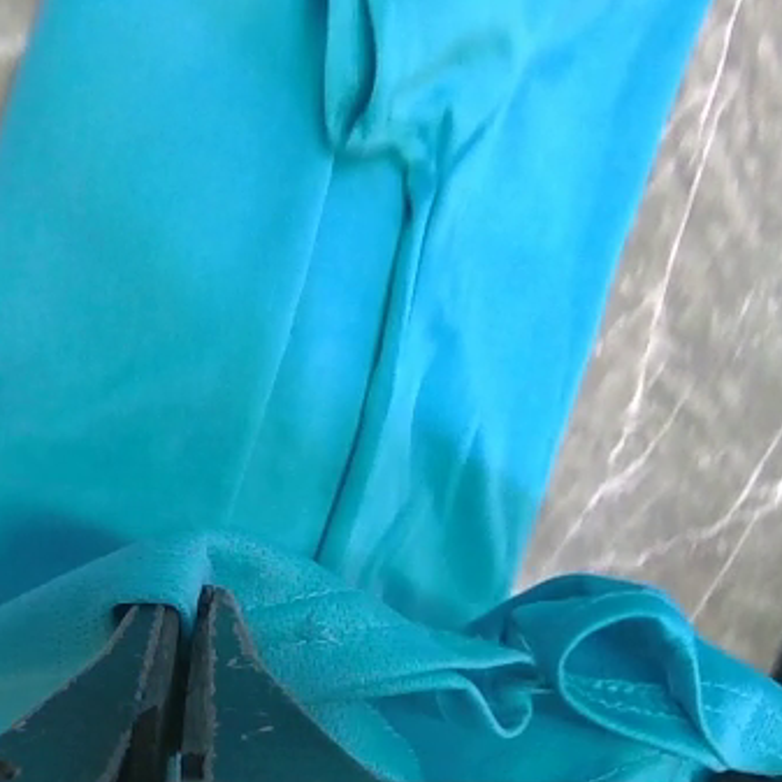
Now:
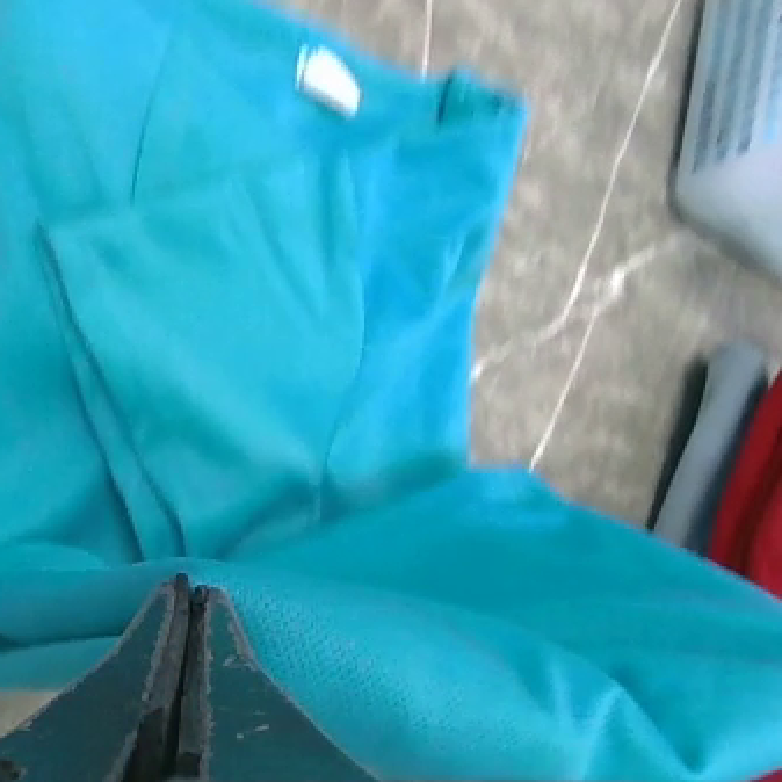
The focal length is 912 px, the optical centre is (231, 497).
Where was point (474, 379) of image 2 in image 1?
[636, 567]
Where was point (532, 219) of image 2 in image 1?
[726, 415]
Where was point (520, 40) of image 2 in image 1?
[762, 237]
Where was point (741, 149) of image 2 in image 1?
out of view
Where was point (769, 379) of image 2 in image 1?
out of view
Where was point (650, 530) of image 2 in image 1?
hidden
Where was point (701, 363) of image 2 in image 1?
out of view
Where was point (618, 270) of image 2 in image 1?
out of view
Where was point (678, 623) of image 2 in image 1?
out of view
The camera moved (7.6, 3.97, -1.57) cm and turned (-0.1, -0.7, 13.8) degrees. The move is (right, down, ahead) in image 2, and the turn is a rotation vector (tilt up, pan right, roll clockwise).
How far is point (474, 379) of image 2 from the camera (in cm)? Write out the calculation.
In image 1: (636, 567)
Lens distortion: small
Corrected for the turn = (636, 567) rotated by (0.1, 0.7, -13.8) degrees = (654, 465)
Shift in x = 654 − 474 = 180 px
Pixels from centre = 654 − 231 = 423 px
Depth = (focal length × move right − pixels from centre × move ahead) / shift = (912 × 7.6 − 423 × (-1.57)) / 180 = (6931.2 − (-664.11)) / 180 = 7595.31 / 180 = 42.2 cm
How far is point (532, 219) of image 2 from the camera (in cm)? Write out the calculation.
In image 1: (726, 415)
Lens distortion: small
Corrected for the turn = (726, 415) rotated by (0.1, 0.7, -13.8) degrees = (706, 295)
Shift in x = 706 − 532 = 174 px
Pixels from centre = 706 − 231 = 475 px
Depth = (focal length × move right − pixels from centre × move ahead) / shift = (912 × 7.6 − 475 × (-1.57)) / 174 = (6931.2 − (-745.75)) / 174 = 7676.95 / 174 = 44.1 cm
